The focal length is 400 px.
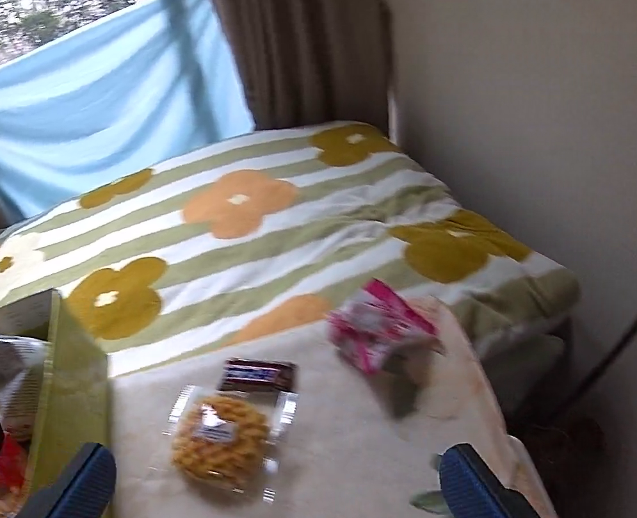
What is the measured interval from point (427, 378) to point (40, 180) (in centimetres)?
156.9

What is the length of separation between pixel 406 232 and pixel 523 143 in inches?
15.36

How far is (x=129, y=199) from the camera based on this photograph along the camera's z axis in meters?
1.05

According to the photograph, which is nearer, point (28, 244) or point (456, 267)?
point (456, 267)

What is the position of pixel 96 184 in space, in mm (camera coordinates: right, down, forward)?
(-863, -334, 1379)

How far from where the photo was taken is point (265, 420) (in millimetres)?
325

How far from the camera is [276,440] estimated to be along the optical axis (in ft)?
1.07

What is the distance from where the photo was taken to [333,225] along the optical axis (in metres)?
0.87

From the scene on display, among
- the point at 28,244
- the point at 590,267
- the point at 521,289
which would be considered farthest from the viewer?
the point at 28,244

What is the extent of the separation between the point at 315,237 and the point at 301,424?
542 millimetres

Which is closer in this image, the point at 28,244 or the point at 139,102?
the point at 28,244

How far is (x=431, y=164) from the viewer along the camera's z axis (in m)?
1.25

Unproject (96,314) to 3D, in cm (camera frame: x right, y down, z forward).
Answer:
(-46.2, 10.2, 72.6)

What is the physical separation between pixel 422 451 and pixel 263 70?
4.217ft

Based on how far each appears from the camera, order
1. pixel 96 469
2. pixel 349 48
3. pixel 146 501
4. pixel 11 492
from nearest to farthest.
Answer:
pixel 96 469, pixel 11 492, pixel 146 501, pixel 349 48

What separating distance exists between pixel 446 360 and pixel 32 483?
382 mm

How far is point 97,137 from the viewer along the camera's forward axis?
1291 mm

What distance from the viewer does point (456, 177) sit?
113.4cm

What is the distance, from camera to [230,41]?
116.7cm

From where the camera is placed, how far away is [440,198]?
888 millimetres

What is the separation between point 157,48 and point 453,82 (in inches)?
39.26

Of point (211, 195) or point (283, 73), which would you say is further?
point (283, 73)

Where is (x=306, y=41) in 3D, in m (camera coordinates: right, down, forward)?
(-0.020, -0.766, 1.228)
